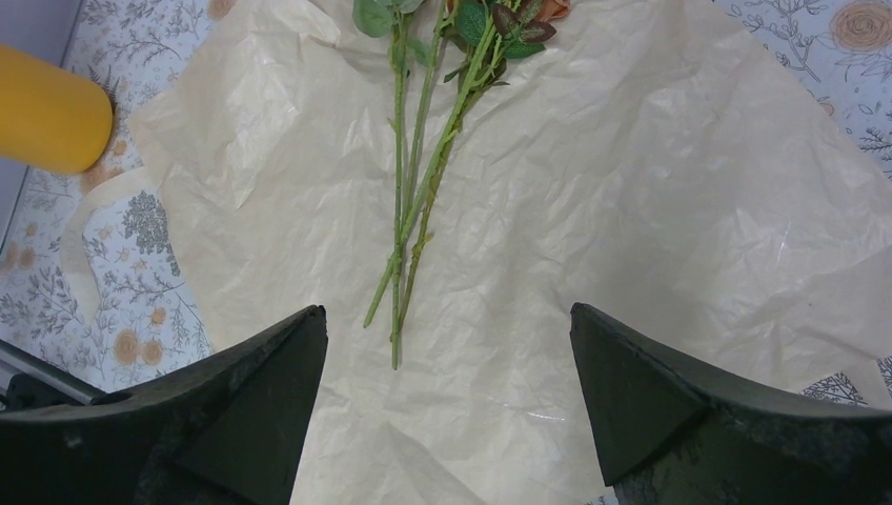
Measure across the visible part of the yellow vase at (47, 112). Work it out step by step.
Actual size ≈ 11.3 cm
Edges: (30, 165), (61, 70)
Size in pixels = sqrt((61 - 30)^2 + (165 - 70)^2) = 100 px
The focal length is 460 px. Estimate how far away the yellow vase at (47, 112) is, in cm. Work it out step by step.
Depth = focal length * actual size / size in pixels = 460 * 11.3 / 100 = 52.0 cm
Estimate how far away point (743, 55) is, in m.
0.328
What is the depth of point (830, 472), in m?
0.051
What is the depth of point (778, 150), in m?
0.314
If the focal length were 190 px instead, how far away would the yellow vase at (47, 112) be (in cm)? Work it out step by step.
Depth = focal length * actual size / size in pixels = 190 * 11.3 / 100 = 21.5 cm
